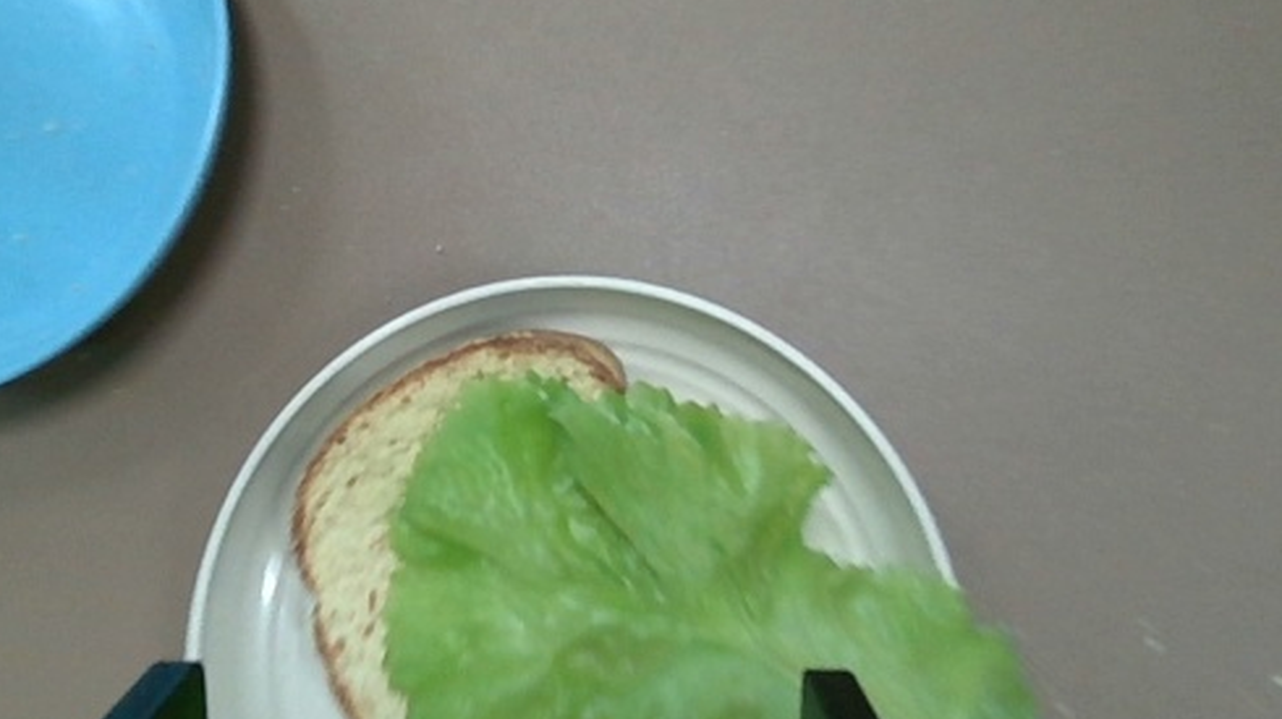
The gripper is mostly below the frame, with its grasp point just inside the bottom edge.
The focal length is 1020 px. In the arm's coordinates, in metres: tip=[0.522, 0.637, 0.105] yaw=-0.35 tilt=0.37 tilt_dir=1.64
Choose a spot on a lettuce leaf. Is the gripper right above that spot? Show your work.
Lettuce leaf: pixel (610, 605)
Where the gripper would land: (585, 643)
Offset right in the image ≈ 0.006 m
Offset up in the image ≈ 0.009 m
Image right, in the arm's axes = (cos(yaw), sin(yaw)) = (cos(-0.35), sin(-0.35)) = (0.939, -0.343)
Image up, in the arm's axes = (-sin(yaw), cos(yaw)) = (0.343, 0.939)
Move = offset right * image right + offset up * image up = 0.006 * (0.939, -0.343) + 0.009 * (0.343, 0.939) = (0.009, 0.006) m
New position = tip + move = (0.522, 0.637) + (0.009, 0.006) = (0.531, 0.643) m
Length of the move = sqrt(0.009^2 + 0.006^2) = 0.011 m
Lined up (within 0.02 m)? 0.011 < 0.02, so yes
